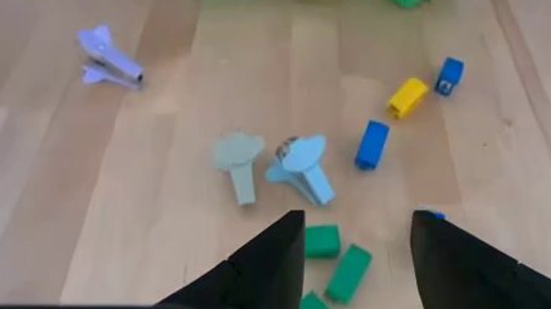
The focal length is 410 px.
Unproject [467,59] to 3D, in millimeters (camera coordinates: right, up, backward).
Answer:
(206, 102, -417)

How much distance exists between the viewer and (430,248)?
0.086m

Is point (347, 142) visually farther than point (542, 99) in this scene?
No

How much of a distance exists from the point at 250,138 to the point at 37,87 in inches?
7.92

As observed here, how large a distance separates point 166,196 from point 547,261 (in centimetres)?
30.2

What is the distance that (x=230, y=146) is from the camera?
29.7 centimetres

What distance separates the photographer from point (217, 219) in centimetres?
30.8

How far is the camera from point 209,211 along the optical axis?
311mm

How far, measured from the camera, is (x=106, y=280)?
28.2 centimetres

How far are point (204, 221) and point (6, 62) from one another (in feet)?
0.767

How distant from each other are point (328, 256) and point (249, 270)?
0.758 ft

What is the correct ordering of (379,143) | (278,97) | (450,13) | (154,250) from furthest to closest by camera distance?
1. (450,13)
2. (278,97)
3. (379,143)
4. (154,250)

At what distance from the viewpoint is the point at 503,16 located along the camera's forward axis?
0.459 m

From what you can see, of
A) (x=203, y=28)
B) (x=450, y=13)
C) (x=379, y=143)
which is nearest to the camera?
(x=379, y=143)

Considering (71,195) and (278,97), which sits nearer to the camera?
(71,195)

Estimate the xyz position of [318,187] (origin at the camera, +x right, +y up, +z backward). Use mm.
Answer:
(33, -25, -300)

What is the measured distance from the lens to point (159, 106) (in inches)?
14.25

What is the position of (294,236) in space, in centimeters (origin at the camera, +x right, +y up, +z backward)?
(0.4, -1.7, -8.6)

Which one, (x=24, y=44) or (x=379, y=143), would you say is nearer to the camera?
(x=379, y=143)

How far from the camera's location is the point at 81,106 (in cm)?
35.7

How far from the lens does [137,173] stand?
0.326m

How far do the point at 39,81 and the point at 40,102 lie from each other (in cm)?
2.4

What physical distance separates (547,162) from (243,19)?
0.329 meters
